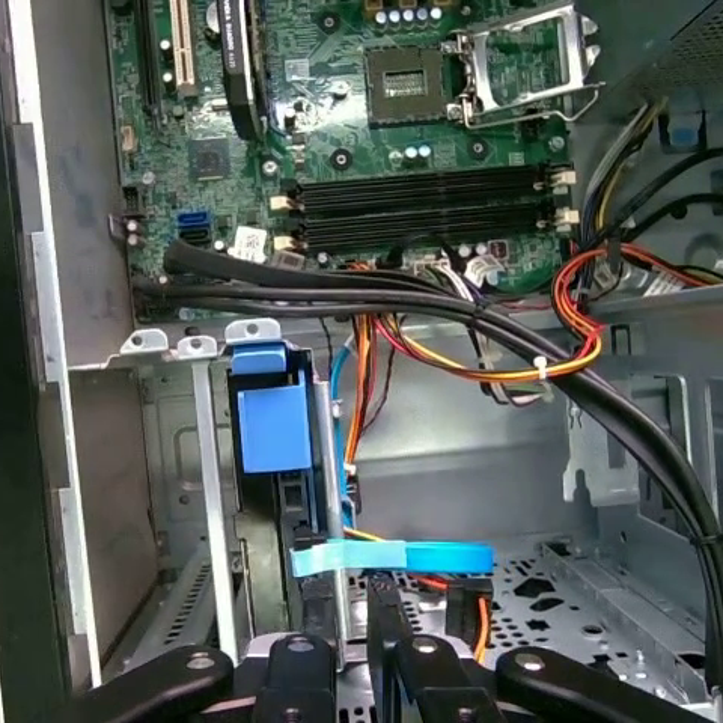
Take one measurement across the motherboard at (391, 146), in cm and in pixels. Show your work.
True size ≈ 24.4 cm
Opposite edges: (118, 146), (567, 146)
Size in the image = 567 − 118 = 449 px
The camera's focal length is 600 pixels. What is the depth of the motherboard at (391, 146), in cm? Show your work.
Distance from the camera = focal length × true size / size in the image = 600 × 24.4 / 449 = 32.6 cm
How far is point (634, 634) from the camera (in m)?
0.236
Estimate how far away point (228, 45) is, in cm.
25.4
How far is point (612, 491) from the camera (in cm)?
28.8
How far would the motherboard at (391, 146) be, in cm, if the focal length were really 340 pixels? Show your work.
Distance from the camera = focal length × true size / size in the image = 340 × 24.4 / 449 = 18.5 cm
